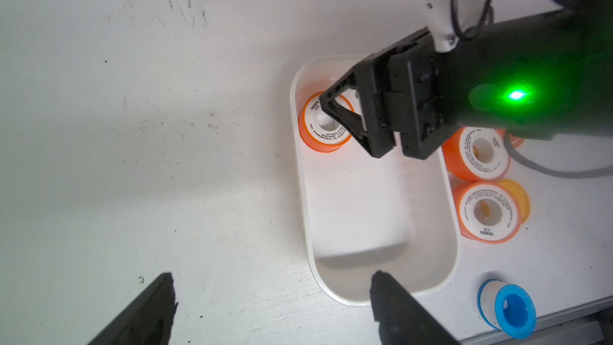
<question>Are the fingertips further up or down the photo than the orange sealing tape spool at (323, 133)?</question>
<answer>down</answer>
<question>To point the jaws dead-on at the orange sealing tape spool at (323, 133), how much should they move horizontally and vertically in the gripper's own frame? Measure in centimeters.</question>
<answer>right by 5.2cm and down by 2.6cm</answer>
